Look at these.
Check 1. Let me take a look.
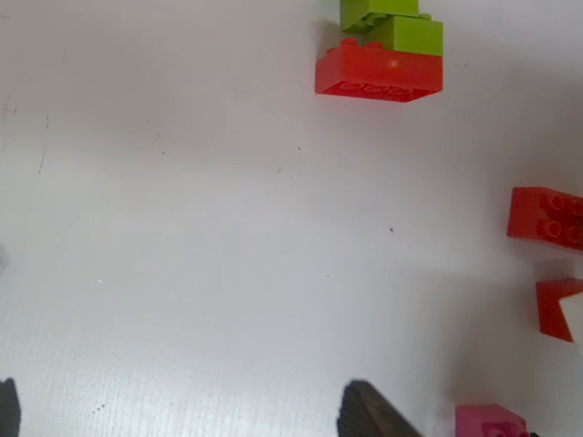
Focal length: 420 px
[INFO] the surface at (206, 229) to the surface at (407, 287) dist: 0.13 m
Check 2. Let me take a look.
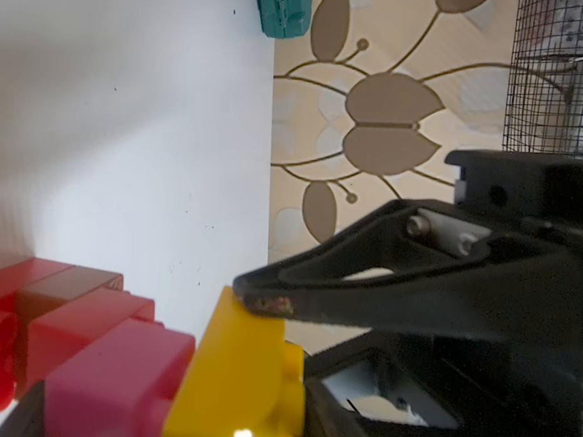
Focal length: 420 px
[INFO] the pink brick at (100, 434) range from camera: 0.08 m
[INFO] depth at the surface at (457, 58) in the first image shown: 0.31 m
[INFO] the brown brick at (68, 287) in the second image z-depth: 0.12 m
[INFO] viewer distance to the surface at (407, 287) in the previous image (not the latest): 0.30 m
